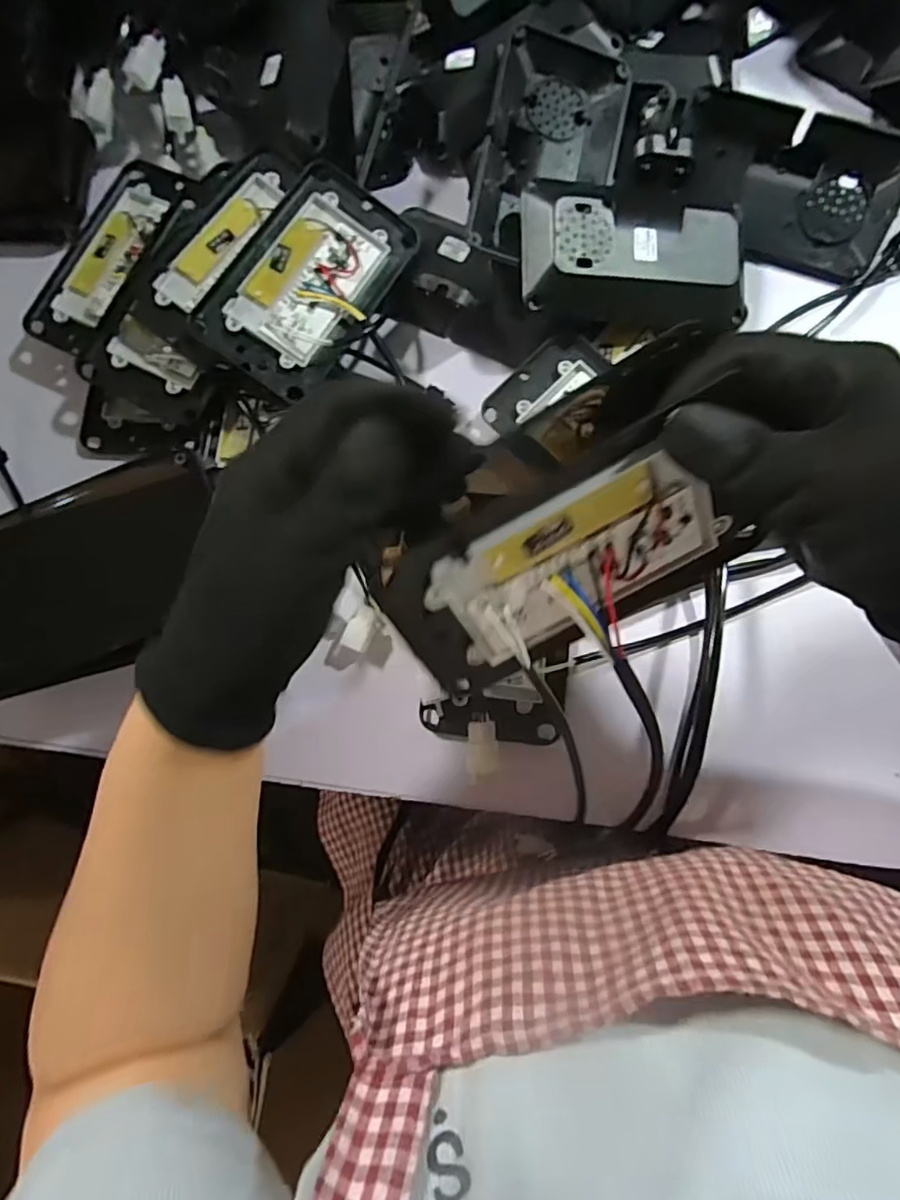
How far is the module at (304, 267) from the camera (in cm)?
39.8
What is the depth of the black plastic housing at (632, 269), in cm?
39.2
